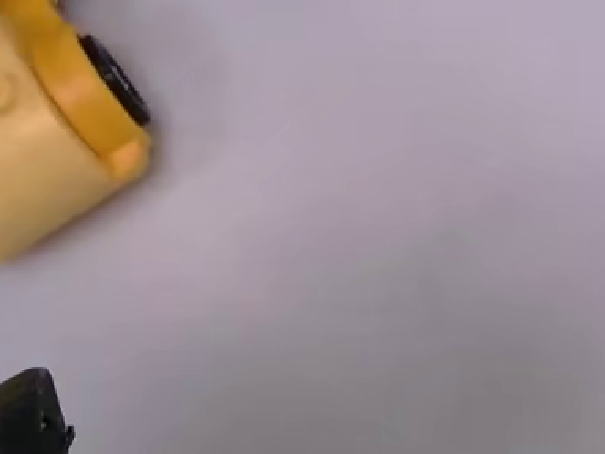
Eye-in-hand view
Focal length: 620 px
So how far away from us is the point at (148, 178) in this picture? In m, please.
0.175
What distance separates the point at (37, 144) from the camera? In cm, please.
14.1
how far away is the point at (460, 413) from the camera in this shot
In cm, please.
16.7
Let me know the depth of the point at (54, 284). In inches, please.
6.9
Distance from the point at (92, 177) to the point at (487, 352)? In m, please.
0.112
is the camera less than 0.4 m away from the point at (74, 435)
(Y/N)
Y
